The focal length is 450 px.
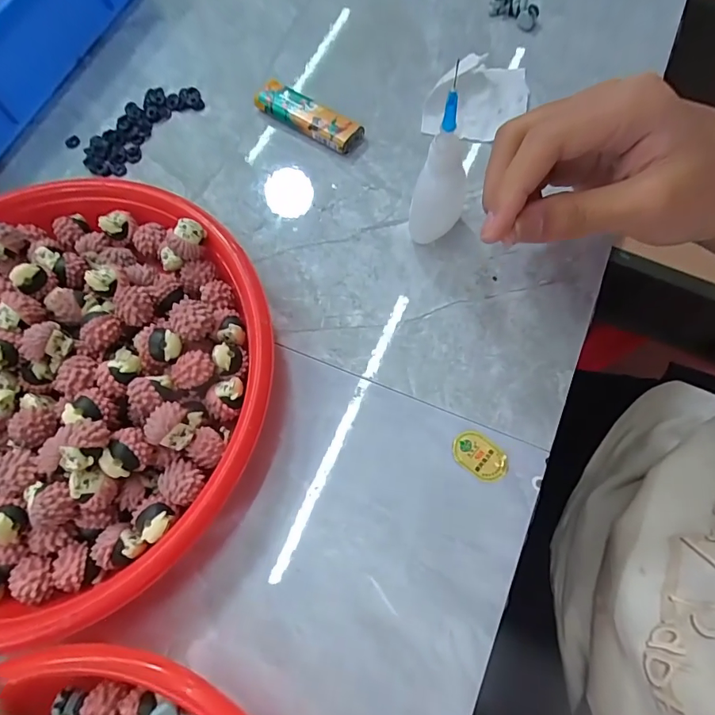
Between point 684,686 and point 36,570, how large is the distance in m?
0.29

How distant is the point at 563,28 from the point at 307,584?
15.77 inches

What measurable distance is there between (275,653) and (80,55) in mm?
419

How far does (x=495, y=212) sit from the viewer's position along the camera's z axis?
18.8 cm

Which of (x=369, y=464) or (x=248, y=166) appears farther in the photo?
(x=248, y=166)

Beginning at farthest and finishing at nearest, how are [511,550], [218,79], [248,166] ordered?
1. [218,79]
2. [248,166]
3. [511,550]

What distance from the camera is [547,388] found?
229 mm

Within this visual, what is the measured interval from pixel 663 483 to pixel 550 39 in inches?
12.47

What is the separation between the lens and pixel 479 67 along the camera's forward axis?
30.0 centimetres

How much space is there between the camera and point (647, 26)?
0.33 metres

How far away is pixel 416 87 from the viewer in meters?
0.31

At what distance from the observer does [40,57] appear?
0.35 metres

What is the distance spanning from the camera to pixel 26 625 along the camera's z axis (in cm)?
18.5

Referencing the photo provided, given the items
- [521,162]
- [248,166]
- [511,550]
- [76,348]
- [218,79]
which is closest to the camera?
[521,162]

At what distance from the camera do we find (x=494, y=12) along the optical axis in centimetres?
32.3

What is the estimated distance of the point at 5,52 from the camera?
0.34 meters

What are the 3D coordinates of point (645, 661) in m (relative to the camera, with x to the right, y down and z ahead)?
(0.141, 0.149, 0.220)

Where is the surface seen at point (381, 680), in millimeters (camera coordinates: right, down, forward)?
(10, 136, 190)

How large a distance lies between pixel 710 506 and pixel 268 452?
0.25m

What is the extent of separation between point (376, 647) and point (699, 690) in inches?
5.41

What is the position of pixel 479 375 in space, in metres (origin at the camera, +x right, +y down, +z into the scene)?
(0.064, 0.009, 0.234)

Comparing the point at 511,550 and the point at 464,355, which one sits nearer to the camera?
the point at 511,550
